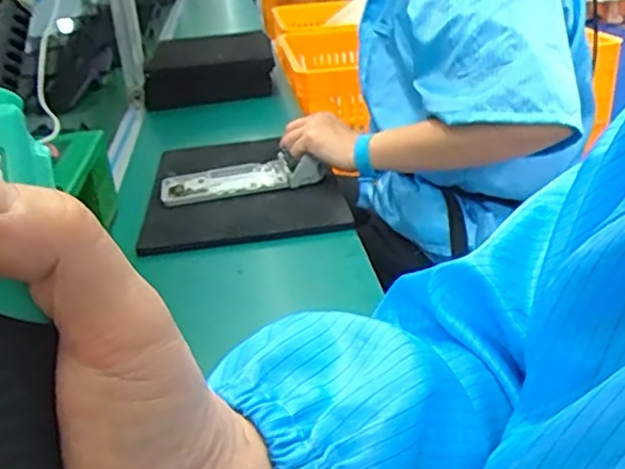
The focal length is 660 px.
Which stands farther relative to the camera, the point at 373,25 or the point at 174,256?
the point at 373,25

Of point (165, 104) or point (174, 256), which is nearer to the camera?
point (174, 256)

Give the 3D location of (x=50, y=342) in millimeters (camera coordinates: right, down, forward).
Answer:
(-64, 27, 162)

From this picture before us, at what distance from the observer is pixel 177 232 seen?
76.8 cm

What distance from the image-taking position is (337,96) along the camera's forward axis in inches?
51.13

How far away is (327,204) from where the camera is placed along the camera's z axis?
809 mm

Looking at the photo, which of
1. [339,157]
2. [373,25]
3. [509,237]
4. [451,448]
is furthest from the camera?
[373,25]

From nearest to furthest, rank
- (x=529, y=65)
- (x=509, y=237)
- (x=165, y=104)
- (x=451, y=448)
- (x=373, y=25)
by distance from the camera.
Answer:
1. (x=451, y=448)
2. (x=509, y=237)
3. (x=529, y=65)
4. (x=373, y=25)
5. (x=165, y=104)

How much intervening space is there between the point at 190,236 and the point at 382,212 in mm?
306

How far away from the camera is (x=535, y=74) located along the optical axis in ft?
2.312

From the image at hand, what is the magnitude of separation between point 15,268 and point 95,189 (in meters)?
0.686

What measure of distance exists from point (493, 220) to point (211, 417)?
733 millimetres

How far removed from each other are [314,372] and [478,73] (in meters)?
0.573

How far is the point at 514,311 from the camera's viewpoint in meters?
0.294

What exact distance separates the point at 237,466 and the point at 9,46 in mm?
132

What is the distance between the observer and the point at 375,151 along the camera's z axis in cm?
78.8

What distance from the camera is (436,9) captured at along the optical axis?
75.5 centimetres

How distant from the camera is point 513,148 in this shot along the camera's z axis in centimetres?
73.7

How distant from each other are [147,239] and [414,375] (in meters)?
0.578

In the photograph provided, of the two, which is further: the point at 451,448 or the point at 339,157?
the point at 339,157

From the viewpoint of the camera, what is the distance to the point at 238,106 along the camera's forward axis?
1.299m

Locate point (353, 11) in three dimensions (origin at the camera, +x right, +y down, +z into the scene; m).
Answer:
(0.134, -0.730, 2.163)

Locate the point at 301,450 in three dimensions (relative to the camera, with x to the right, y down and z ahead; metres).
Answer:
(-0.003, 0.067, 0.205)
